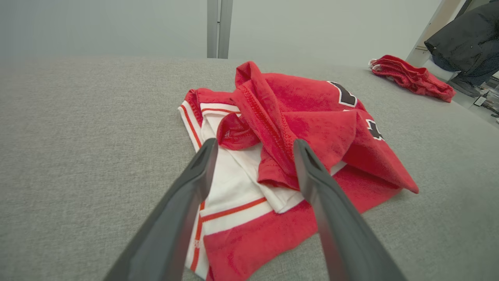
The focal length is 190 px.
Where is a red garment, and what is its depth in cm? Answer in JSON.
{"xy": [413, 78], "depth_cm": 40.4}
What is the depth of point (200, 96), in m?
0.209
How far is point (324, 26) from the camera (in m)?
0.729
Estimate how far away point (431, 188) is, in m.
0.211
